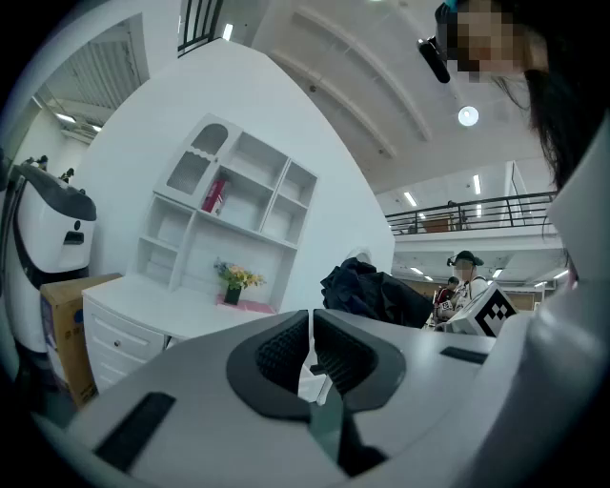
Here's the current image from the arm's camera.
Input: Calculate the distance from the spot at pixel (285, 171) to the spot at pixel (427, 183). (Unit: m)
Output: roughly 6.153 m
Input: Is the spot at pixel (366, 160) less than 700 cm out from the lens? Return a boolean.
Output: true
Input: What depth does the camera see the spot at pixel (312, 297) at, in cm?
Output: 140.6 cm or so.
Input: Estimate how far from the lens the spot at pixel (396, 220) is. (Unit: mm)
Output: Looks like 4828 mm.
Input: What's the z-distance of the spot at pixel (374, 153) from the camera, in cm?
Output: Close to 467.3 cm.
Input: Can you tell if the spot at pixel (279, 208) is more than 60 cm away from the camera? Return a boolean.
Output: true
